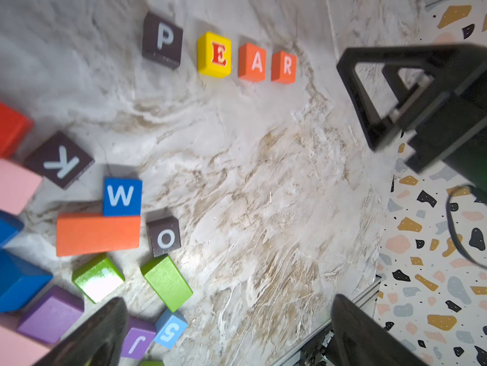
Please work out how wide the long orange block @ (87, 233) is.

0.031 m

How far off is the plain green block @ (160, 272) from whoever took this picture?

0.208 m

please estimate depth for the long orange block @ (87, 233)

0.166 m

